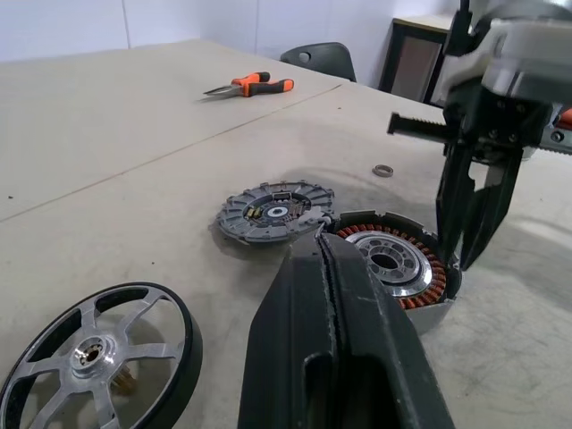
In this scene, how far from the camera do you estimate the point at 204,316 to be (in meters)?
0.21

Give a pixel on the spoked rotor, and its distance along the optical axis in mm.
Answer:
[94,349], 147 mm

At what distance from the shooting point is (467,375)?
192 millimetres

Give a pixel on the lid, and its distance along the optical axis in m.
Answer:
(274, 210), 0.268 m

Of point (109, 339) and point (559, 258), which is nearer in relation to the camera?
point (109, 339)

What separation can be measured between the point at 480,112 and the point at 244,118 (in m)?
0.32

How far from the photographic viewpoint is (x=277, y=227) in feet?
0.80

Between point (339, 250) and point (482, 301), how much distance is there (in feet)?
0.68

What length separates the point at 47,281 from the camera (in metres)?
0.22

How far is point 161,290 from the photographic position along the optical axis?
0.17m

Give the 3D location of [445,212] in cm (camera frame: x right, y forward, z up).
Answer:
(9.4, 20.0, 0.5)

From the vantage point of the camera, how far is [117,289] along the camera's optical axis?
174 mm

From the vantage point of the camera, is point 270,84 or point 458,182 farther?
point 270,84

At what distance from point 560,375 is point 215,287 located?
0.690 feet

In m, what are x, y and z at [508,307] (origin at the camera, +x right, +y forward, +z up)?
(0.155, 0.236, -0.059)

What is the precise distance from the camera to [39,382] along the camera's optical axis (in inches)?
6.36

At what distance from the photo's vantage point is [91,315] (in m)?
0.16

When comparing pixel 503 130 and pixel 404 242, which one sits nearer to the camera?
pixel 503 130

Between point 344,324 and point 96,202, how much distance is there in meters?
0.28
